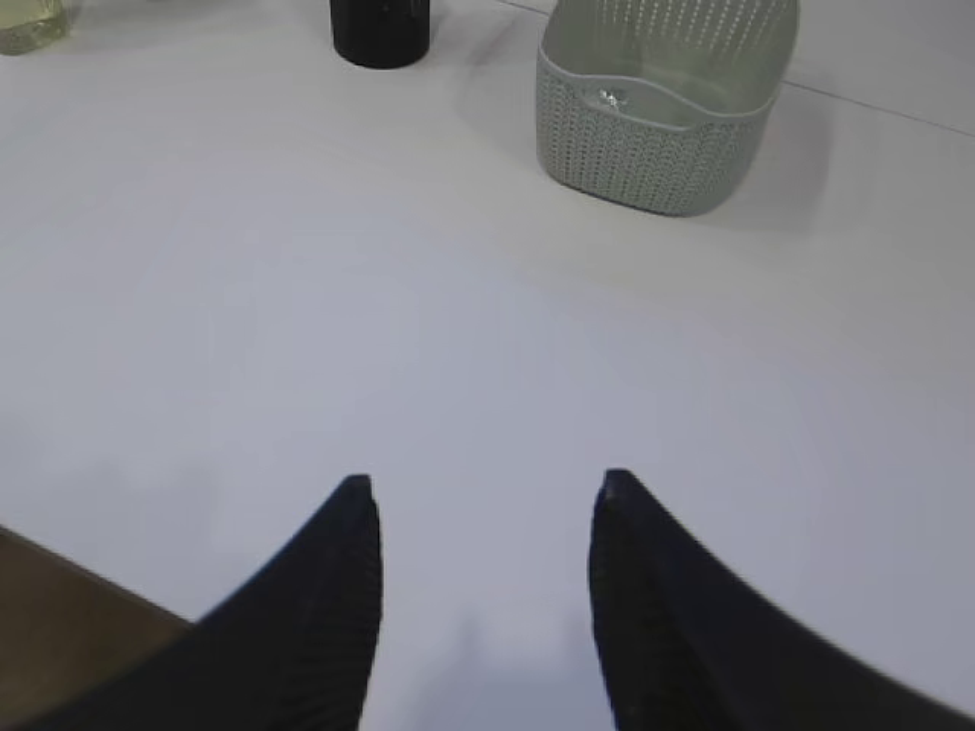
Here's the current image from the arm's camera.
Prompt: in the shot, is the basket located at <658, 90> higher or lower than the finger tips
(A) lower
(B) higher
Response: B

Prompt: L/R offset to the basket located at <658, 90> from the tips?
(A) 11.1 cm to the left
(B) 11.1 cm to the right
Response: B

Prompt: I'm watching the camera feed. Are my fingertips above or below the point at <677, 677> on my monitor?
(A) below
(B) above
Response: B

